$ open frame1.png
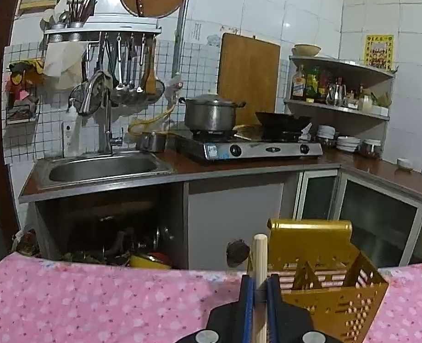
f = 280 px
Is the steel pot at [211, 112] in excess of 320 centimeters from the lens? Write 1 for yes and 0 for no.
0

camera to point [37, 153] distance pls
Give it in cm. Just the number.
127

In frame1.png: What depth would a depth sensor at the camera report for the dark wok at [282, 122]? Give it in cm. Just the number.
145

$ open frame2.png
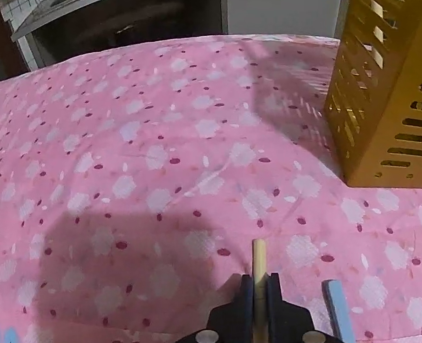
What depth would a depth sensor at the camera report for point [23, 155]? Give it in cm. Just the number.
20

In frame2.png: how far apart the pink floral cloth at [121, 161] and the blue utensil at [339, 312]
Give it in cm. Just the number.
15

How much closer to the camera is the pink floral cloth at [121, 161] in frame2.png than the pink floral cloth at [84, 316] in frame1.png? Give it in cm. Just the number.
17

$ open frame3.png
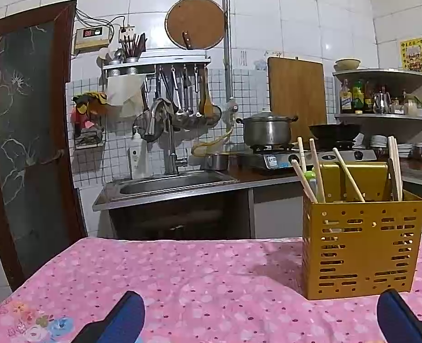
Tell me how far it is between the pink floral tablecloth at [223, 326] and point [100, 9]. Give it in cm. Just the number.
175

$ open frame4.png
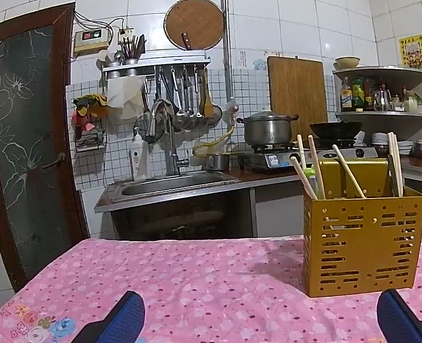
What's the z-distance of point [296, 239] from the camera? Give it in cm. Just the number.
49

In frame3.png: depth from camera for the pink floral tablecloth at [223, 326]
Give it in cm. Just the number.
28

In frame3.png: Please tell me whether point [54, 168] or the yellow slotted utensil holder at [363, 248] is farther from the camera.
point [54, 168]

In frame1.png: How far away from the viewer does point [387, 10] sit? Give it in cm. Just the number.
156

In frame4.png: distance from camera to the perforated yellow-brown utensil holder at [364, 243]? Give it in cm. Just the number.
29

